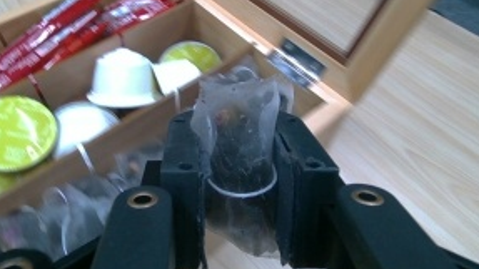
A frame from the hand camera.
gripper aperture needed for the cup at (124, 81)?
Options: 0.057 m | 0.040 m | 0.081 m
0.040 m
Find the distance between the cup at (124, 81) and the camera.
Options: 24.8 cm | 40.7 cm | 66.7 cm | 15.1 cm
24.8 cm
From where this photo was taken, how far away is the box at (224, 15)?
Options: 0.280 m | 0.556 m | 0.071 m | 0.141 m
0.280 m
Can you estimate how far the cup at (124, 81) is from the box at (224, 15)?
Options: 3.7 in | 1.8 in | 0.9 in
3.7 in
